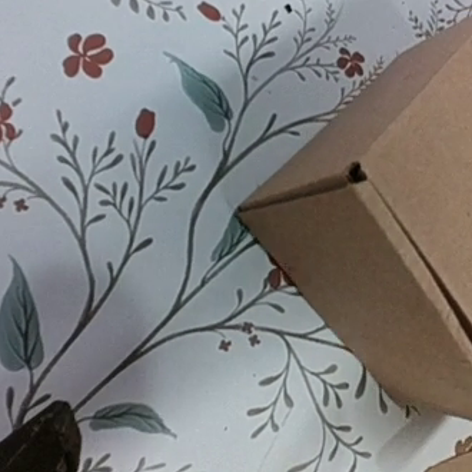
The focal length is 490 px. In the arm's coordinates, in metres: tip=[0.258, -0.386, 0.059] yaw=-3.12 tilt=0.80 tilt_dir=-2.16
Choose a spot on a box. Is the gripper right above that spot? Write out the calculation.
Box: at (439, 226)
Going straight down, the gripper lands at: (193, 387)
Gap right in the image ≈ 0.042 m
Gap up in the image ≈ 0.047 m
Image right, in the arm's axes = (cos(yaw), sin(yaw)) = (cos(-3.12), sin(-3.12)) = (-1.000, -0.022)
Image up, in the arm's axes = (-sin(yaw), cos(yaw)) = (0.022, -1.000)
Move = gap right * image right + gap up * image up = 0.042 * (-1.000, -0.022) + 0.047 * (0.022, -1.000) = (-0.041, -0.048) m
Target = tip + move = (0.258, -0.386) + (-0.041, -0.048) = (0.217, -0.434) m
Distance to move = sqrt((-0.041)^2 + (-0.048)^2) = 0.063 m
Lined up (within 0.02 m)? 0.063 >= 0.02, so no
